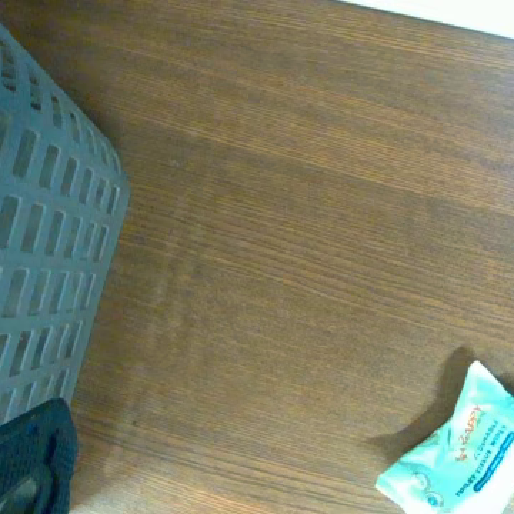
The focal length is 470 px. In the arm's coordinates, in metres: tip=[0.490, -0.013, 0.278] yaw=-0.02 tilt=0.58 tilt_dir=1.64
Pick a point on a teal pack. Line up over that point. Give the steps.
Teal pack: pixel (459, 476)
Where the gripper would land: (325, 342)
Error right in the image ~ 0.100 m
Error up in the image ~ -0.095 m
Image right, in the arm's axes = (cos(yaw), sin(yaw)) = (cos(-0.02), sin(-0.02)) = (1.000, -0.020)
Image up, in the arm's axes = (-sin(yaw), cos(yaw)) = (0.020, 1.000)
Move = error right * image right + error up * image up = 0.100 * (1.000, -0.020) + (-0.095) * (0.020, 1.000) = (0.098, -0.097) m
Goal = tip + move = (0.490, -0.013) + (0.098, -0.097) = (0.588, -0.110) m
Length of the move = sqrt(0.098**2 + (-0.097)**2) = 0.138 m
Lined up before the move (within 0.02 m)? 0.138 >= 0.02, so no
